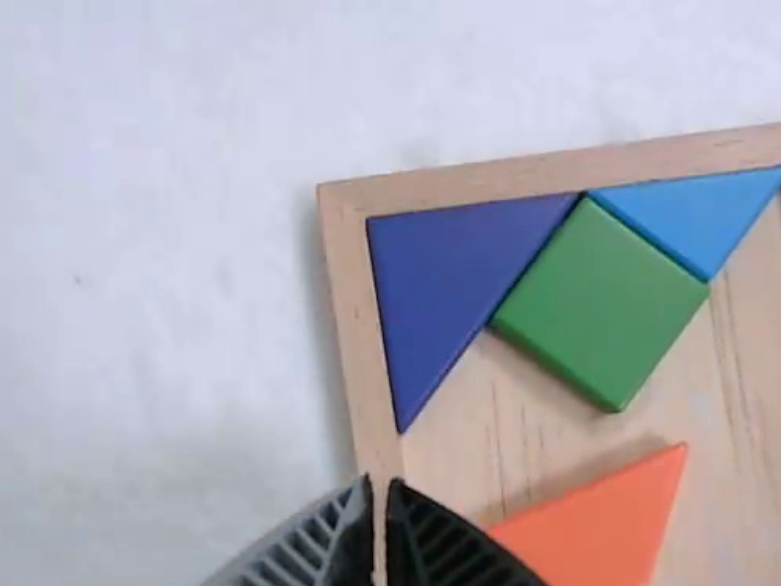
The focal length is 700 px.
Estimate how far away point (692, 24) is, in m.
0.171
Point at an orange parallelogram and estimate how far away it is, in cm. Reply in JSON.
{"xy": [594, 533], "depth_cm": 15.3}
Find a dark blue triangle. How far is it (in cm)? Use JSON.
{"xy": [438, 288], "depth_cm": 15.4}
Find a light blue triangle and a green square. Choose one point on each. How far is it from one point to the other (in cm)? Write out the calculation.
Light blue triangle: pixel (691, 211), depth ≈ 15.8 cm
Green square: pixel (602, 305), depth ≈ 15.4 cm
Gap in the image plane ≈ 2.9 cm
Depth gap = 15.8 - 15.4 = 0.4 cm
Straight-line distance = √(gap in the image plane² + depth gap²) = √(2.9² + 0.4²) = 2.9 cm
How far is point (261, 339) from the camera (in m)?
0.162
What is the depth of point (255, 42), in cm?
16.8
